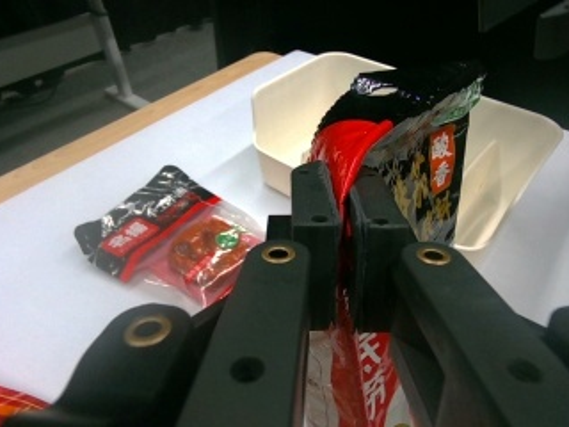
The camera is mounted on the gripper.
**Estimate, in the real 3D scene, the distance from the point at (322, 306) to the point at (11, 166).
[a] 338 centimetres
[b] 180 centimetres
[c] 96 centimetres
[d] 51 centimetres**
[b] 180 centimetres

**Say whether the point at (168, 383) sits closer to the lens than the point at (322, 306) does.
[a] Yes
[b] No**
[a] Yes

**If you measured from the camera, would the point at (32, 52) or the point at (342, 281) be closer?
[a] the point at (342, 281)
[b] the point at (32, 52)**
[a] the point at (342, 281)

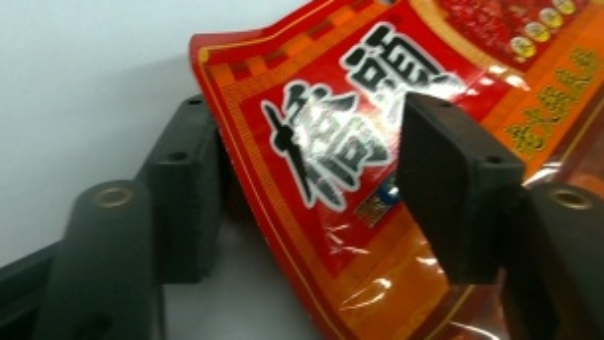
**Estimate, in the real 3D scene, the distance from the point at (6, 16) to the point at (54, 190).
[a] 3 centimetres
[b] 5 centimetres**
[b] 5 centimetres

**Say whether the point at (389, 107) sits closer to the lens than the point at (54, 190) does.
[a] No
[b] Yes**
[a] No

